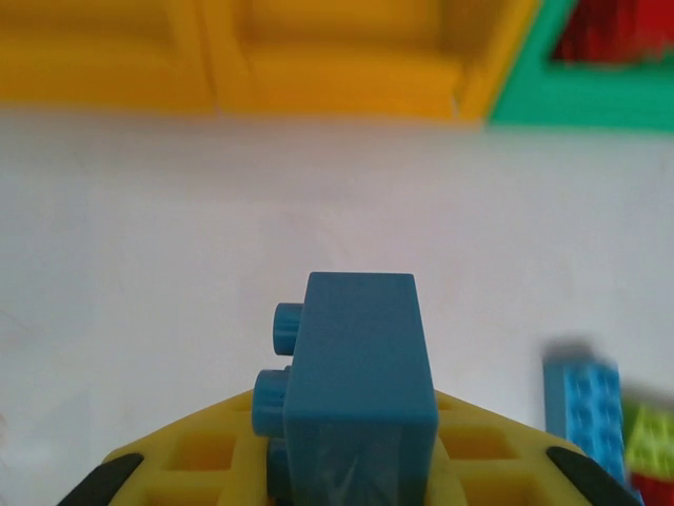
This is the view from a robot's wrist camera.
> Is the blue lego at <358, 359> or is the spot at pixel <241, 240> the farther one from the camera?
The spot at pixel <241, 240>
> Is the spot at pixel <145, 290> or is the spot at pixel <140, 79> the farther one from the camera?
The spot at pixel <145, 290>
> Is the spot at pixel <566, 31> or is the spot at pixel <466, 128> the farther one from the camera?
The spot at pixel <466, 128>
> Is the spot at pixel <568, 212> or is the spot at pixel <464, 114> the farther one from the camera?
The spot at pixel <568, 212>
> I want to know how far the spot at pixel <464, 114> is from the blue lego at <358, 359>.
16.1 centimeters
